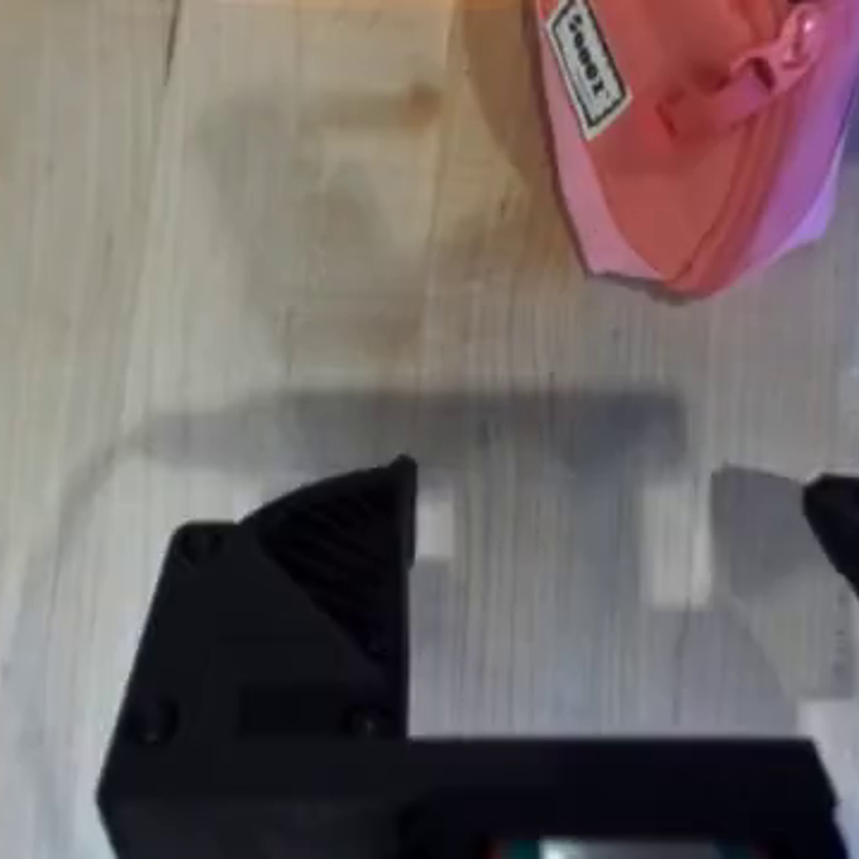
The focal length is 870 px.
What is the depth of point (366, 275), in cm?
28.0
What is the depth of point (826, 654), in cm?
26.8
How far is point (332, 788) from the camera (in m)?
0.11
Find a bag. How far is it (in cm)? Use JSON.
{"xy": [697, 132], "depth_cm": 21.5}
